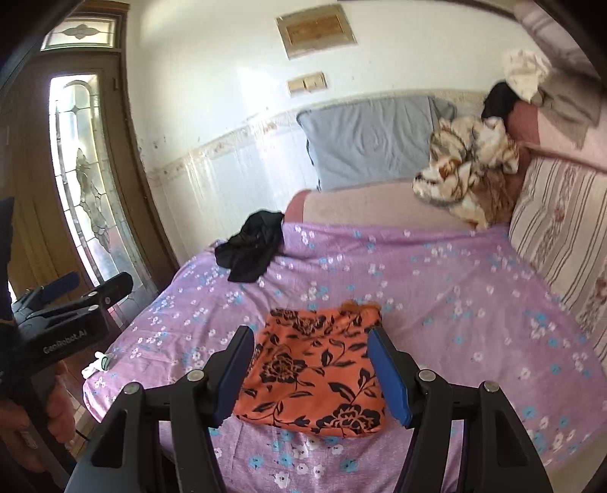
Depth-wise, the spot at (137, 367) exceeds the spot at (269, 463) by 21.0 cm.
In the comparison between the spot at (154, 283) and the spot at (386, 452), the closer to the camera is the spot at (386, 452).
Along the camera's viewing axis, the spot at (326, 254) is 78.9 cm out.
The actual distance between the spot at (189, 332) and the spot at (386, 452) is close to 55.3 cm.
